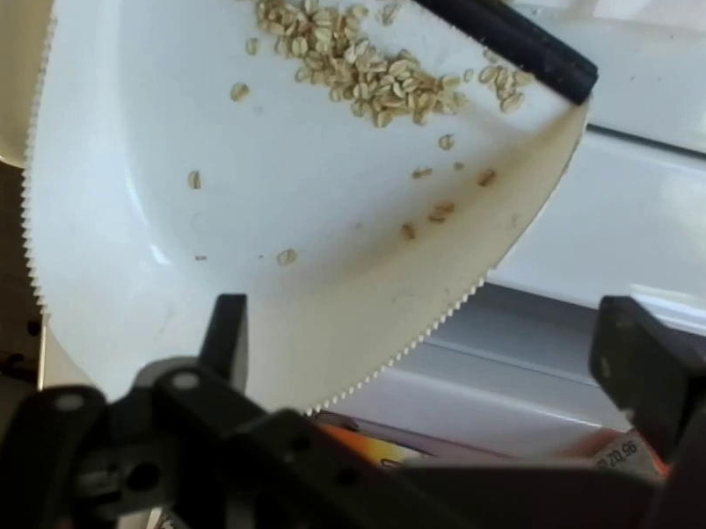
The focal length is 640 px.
Input: How much distance separates the camera from the spot at pixel (x=134, y=304)?
Output: That's 296 millimetres.
Input: Check whether the distance from the camera to the spot at pixel (x=400, y=44) is below 700 millimetres. Reply YES or NO.
Output: YES
Input: The white dustpan located at (x=274, y=192) is how far from the spot at pixel (x=3, y=416)?
Output: I get 1437 millimetres.
Input: Work out how far the white dustpan located at (x=274, y=192) is from the camera's viewpoint.
Output: It's 306 millimetres away.
Input: If I'm looking through this camera, how far away is the spot at pixel (x=3, y=416)?
Output: Approximately 1451 millimetres.
Input: Compute the depth of the spot at pixel (x=492, y=153) in camera coordinates.
Output: Somewhere near 295 millimetres.
Input: I wonder if the spot at pixel (x=634, y=221) is further away from the camera than the spot at pixel (x=498, y=445). Reply YES or NO.
Output: NO
